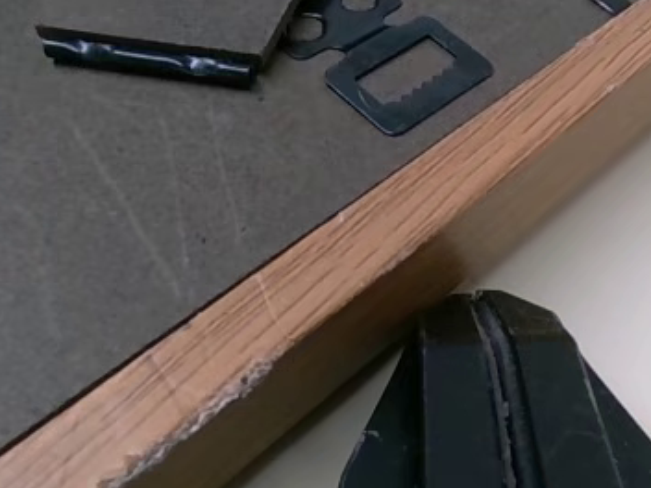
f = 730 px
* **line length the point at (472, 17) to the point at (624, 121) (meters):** 0.028
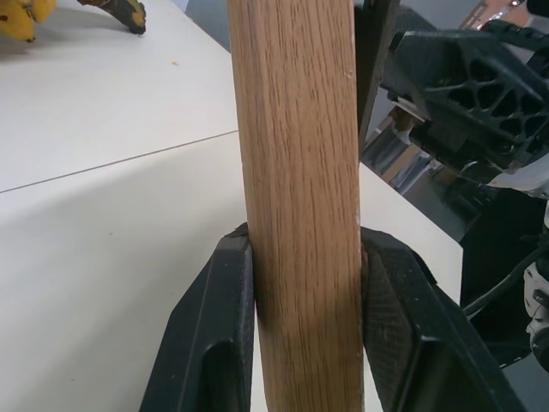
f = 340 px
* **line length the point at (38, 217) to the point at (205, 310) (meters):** 0.229
